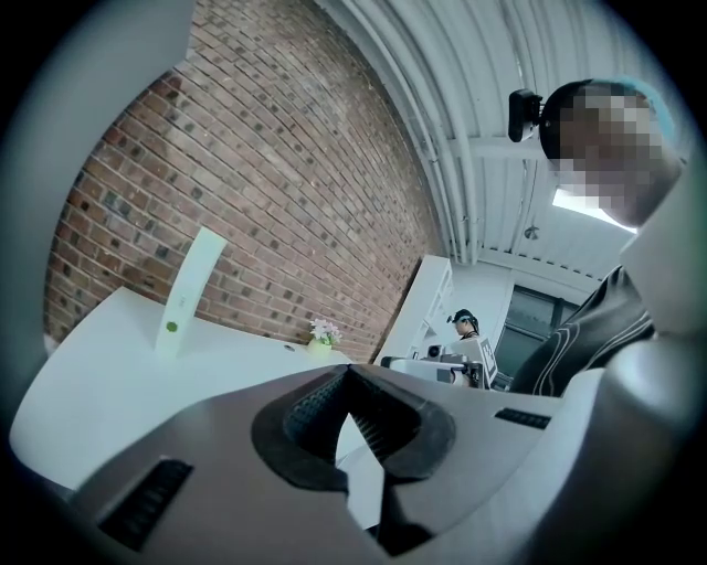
Q: What's the range from the camera to the surface at <502, 343>, in mm? Number only.
A: 2044
Q: What's the range from the camera to the surface at <379, 252>, in mm? Number only.
A: 1227
Q: What's the range from the camera to the surface at <410, 232>, in mm? Number only.
A: 1486
Q: What's the range from the camera to the surface at <304, 265>, in mm? Number only.
A: 821
Q: What's the range from the camera to the surface at <379, 191>, in mm? Number only.
A: 1052
Q: What's the range from the camera to the surface at <439, 364>, in mm? Number only.
A: 155
Q: please estimate depth for the surface at <355, 277>
[mm] Number only.
A: 1112
